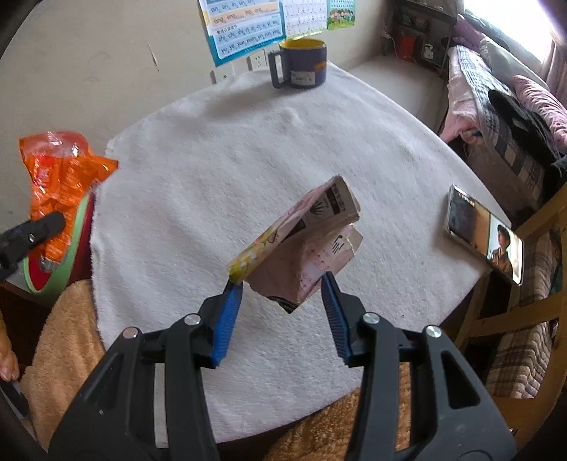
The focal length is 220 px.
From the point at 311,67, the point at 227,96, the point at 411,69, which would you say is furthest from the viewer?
the point at 411,69

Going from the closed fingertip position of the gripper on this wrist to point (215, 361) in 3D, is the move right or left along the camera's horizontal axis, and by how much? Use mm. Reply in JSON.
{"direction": "left", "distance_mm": 25}

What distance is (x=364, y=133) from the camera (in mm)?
268

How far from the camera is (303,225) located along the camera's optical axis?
4.36 inches

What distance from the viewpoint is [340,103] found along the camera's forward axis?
30.7cm

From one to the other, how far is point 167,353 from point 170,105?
18.23 inches

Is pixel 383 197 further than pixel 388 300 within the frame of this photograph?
Yes

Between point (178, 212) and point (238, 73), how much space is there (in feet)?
2.316

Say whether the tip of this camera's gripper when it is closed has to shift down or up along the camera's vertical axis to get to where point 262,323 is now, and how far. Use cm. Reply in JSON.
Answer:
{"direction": "down", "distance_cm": 4.8}

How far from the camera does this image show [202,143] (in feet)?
0.930

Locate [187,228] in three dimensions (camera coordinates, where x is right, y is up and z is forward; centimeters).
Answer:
(-10.2, -0.6, 21.8)

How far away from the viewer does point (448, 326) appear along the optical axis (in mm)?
149

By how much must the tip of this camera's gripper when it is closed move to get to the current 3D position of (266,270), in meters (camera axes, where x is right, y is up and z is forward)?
(-0.010, 0.011, -0.014)

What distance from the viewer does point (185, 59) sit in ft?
1.554

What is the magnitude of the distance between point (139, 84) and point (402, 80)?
1.713 m

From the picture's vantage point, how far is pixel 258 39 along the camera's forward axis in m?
0.615

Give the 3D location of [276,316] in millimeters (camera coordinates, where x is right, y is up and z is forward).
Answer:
(-6, -79, 171)

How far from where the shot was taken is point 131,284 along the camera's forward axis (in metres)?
0.188

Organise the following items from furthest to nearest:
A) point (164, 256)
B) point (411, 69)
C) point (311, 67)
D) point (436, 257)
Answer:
point (411, 69) > point (311, 67) > point (164, 256) > point (436, 257)

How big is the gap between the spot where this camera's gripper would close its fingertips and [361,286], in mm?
85

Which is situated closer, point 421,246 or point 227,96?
point 421,246

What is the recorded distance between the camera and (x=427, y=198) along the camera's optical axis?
0.697 feet

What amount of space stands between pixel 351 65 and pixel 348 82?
1343 mm

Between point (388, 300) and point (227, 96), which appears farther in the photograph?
point (227, 96)

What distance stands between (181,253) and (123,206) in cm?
13.4

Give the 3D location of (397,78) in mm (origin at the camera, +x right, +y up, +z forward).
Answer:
(889, 1122, 1237)

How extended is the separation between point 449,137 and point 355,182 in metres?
0.312
